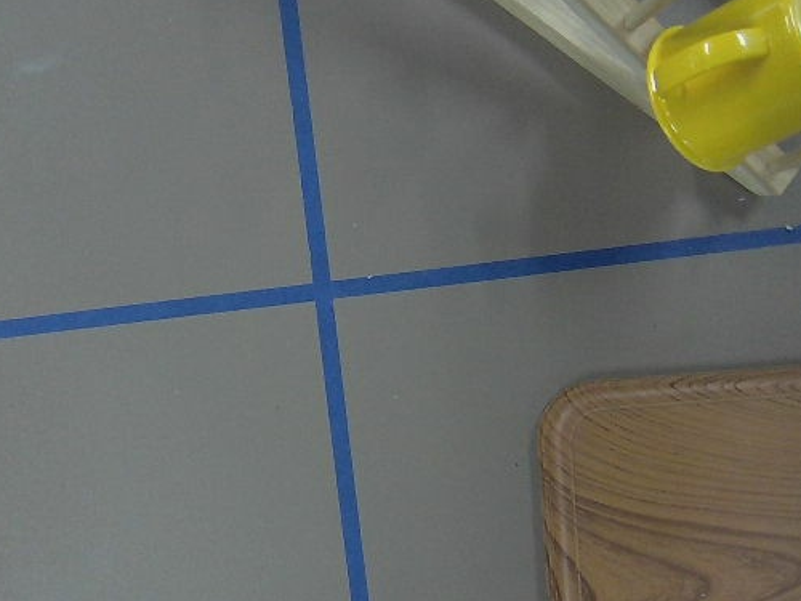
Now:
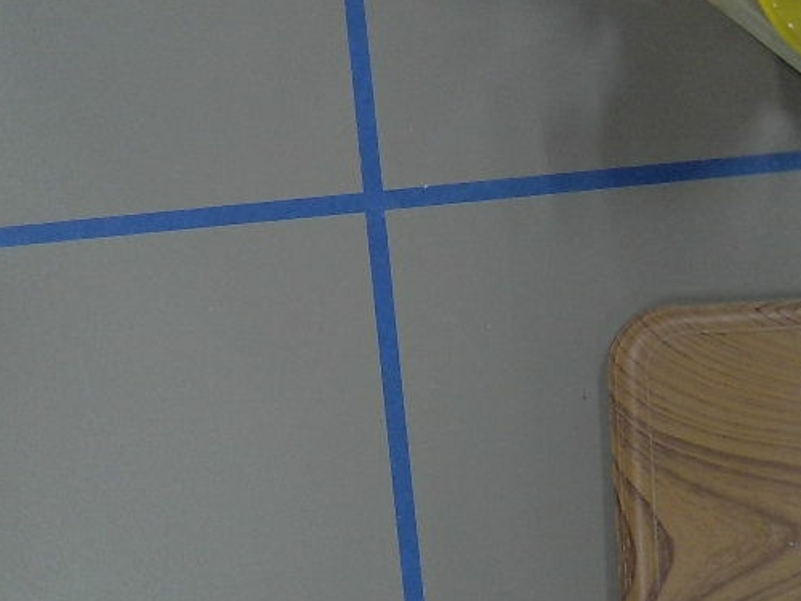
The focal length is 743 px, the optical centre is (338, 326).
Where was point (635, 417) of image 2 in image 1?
[560, 485]
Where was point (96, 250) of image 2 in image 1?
[72, 341]
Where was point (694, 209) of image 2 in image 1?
[615, 292]
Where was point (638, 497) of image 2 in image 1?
[564, 556]
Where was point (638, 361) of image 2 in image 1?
[562, 434]
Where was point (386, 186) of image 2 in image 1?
[334, 277]
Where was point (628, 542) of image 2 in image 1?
[556, 596]
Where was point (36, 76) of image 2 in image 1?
[12, 184]
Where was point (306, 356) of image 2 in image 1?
[265, 432]
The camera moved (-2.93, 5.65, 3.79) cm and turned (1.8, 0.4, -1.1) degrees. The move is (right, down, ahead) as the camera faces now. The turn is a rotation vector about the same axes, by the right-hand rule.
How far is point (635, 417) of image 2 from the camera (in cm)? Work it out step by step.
Same point in image 1: (560, 485)
Lens distortion: small
With the camera's turn undone = (560, 485) rotated by (-1.8, -0.4, 1.1) degrees = (553, 513)
Parallax in y = 513 - 417 = 96 px
Pixels from centre = 513 - 326 = 187 px
Depth = (focal length · move down - pixels from centre · move ahead) / parallax = (743 · 5.65 - 187 · 3.79) / 96 = (4197.95 - 708.73) / 96 = 3489.22 / 96 = 36.3 cm
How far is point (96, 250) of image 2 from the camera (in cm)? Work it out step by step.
Same point in image 1: (72, 341)
Lens distortion: small
With the camera's turn undone = (72, 341) rotated by (-1.8, -0.4, 1.1) degrees = (65, 359)
Parallax in y = 359 - 250 = 109 px
Pixels from centre = 359 - 326 = 33 px
Depth = (focal length · move down - pixels from centre · move ahead) / parallax = (743 · 5.65 - 33 · 3.79) / 109 = (4197.95 - 125.07) / 109 = 4072.88 / 109 = 37.4 cm
